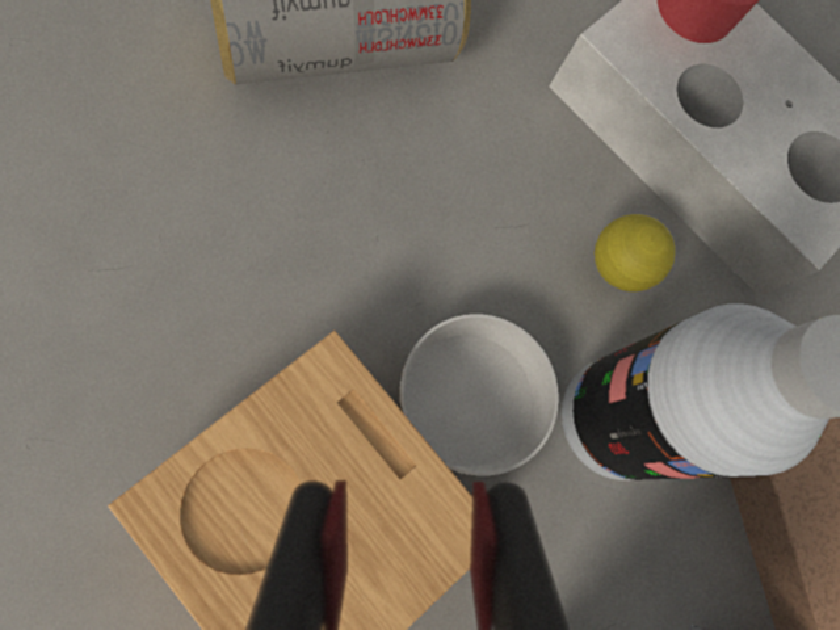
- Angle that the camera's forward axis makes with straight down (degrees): 17
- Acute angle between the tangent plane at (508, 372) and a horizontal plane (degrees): 0
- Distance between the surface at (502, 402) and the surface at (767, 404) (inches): 6
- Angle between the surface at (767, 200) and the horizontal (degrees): 0
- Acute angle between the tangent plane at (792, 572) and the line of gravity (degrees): 0
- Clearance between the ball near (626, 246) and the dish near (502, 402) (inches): 2
